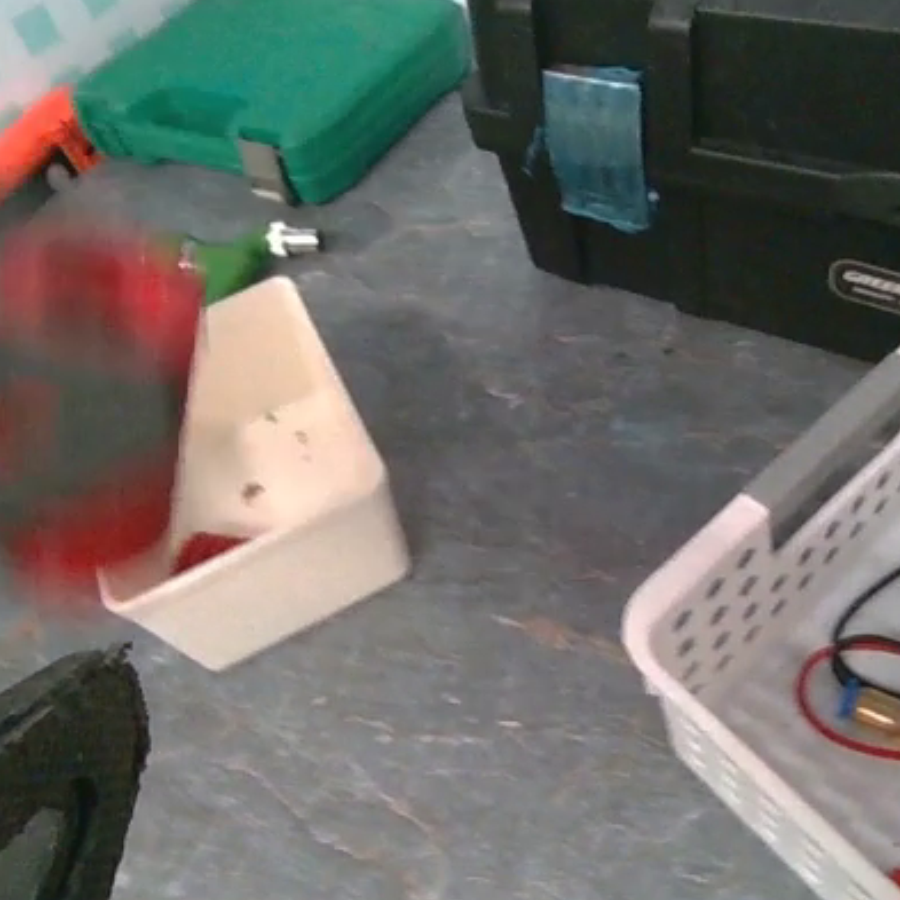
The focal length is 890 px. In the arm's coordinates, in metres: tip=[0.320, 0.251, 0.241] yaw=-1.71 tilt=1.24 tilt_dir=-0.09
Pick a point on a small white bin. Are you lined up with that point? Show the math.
Small white bin: at (259, 500)
Where the gripper would land if lowered vertically: below the picture
Error right in the picture ≈ -0.155 m
Error up in the picture ≈ 0.208 m
Picture right, in the arm's axes = (cos(yaw), sin(yaw)) = (cos(-1.71), sin(-1.71)) = (-0.139, -0.990)
Picture up, in the arm's axes = (-sin(yaw), cos(yaw)) = (0.990, -0.139)
Move = error right · picture right + error up · picture up = -0.155 · (-0.139, -0.990) + 0.208 · (0.990, -0.139) = (0.227, 0.125) m
Goal = tip + move = (0.320, 0.251) + (0.227, 0.125) = (0.547, 0.376) m
Distance to move = √(0.227² + 0.125²) = 0.259 m
Lined up (within 0.02 m)? 0.259 ≥ 0.02, so no
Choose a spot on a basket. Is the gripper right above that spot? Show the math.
Basket: at (843, 591)
Where the gripper would land if lowered vertically: below the picture
Error right in the picture ≈ 0.091 m
Error up in the picture ≈ 0.134 m
Picture right, in the arm's axes = (cos(yaw), sin(yaw)) = (cos(-1.71), sin(-1.71)) = (-0.139, -0.990)
Picture up, in the arm's axes = (-sin(yaw), cos(yaw)) = (0.990, -0.139)
Move = error right · picture right + error up · picture up = 0.091 · (-0.139, -0.990) + 0.134 · (0.990, -0.139) = (0.120, -0.109) m
Goal = tip + move = (0.320, 0.251) + (0.120, -0.109) = (0.440, 0.142) m
Distance to move = √(0.120² + (-0.109)²) = 0.162 m
Lined up (within 0.02 m)? 0.162 ≥ 0.02, so no
